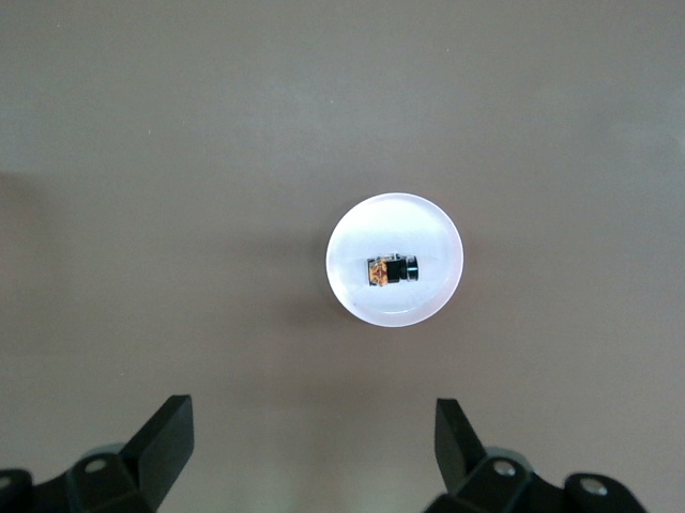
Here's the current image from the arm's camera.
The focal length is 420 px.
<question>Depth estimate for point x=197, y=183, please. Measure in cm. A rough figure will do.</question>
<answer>approximately 56 cm</answer>
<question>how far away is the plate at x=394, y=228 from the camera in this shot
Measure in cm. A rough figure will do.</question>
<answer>approximately 57 cm</answer>
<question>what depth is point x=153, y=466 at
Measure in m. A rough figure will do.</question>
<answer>approximately 0.12 m</answer>
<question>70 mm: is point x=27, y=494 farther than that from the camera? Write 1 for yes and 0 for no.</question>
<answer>1</answer>
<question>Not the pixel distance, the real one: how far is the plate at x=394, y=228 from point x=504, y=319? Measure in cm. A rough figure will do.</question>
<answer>approximately 21 cm</answer>
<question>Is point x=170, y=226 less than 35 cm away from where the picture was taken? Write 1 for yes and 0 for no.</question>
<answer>0</answer>
